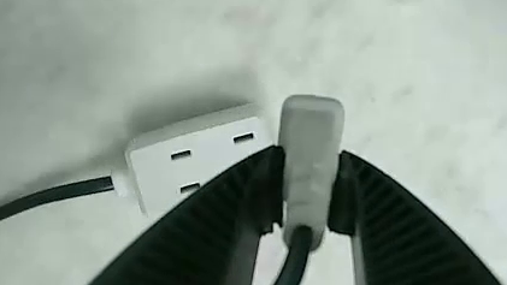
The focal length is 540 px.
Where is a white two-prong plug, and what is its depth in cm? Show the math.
Location: (311, 137)
Opposite edges: (299, 226), (315, 96)
Span in pixels = √((315 - 299)² + (226 - 96)²) = 131 px
Actual span ≈ 2.9 cm
Depth = focal length · actual span / span in pixels = 540 · 2.9 / 131 = 12.0 cm
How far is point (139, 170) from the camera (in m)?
0.192
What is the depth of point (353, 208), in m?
0.115
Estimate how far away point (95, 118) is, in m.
0.199
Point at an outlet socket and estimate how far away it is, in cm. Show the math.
Location: (188, 161)
Opposite edges: (133, 183), (260, 120)
Span in pixels = √((260 - 133)² + (183 - 120)²) = 142 px
Actual span ≈ 5.0 cm
Depth = focal length · actual span / span in pixels = 540 · 5.0 / 142 = 19.0 cm
